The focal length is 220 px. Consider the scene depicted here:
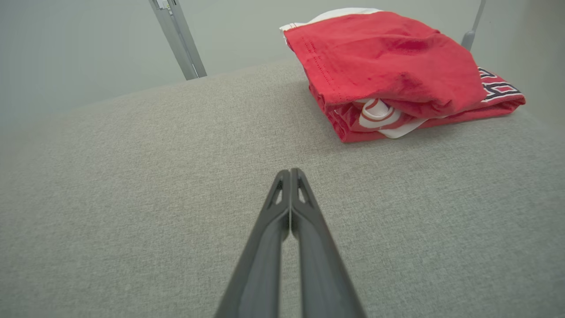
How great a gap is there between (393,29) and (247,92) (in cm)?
20.1

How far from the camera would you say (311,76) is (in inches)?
7.78

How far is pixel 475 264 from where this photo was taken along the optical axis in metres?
0.14

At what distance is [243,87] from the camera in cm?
34.5

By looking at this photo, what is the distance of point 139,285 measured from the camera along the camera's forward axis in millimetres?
157

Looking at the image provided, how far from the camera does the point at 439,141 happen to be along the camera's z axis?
0.691 feet

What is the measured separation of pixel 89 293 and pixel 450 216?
0.28m

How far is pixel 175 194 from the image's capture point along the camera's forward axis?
0.20 metres

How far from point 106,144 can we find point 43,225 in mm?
115

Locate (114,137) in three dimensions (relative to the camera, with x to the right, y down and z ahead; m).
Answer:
(-0.230, -0.030, 0.290)

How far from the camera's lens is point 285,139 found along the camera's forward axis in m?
0.24

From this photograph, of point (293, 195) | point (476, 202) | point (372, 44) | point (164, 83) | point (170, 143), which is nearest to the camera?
point (293, 195)

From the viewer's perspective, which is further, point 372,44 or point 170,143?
point 170,143

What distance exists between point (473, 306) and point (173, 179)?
25.3 cm

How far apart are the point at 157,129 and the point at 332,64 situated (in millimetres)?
233

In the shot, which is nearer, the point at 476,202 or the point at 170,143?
the point at 476,202

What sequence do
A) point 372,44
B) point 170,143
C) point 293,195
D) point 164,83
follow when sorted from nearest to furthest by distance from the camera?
point 293,195
point 372,44
point 170,143
point 164,83

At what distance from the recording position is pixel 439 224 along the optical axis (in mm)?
158

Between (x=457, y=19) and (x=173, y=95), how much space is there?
92.4cm

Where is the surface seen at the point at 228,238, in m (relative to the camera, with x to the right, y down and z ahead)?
(-0.044, 0.063, 0.172)

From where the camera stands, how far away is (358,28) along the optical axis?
221 millimetres

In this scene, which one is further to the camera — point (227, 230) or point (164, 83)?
point (164, 83)

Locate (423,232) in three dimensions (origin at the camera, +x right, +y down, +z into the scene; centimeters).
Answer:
(10.1, 5.3, 15.6)
